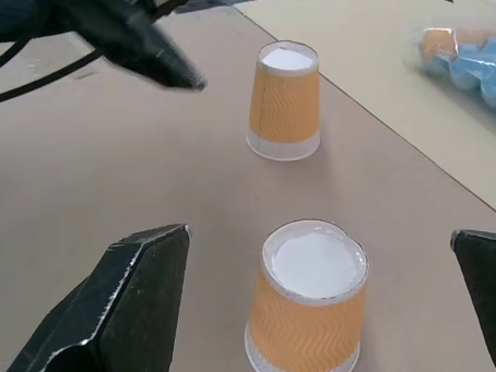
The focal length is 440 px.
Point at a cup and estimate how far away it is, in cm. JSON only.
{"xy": [307, 313], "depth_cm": 20.6}
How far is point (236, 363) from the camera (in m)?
0.256
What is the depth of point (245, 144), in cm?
41.1
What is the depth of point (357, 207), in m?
0.363
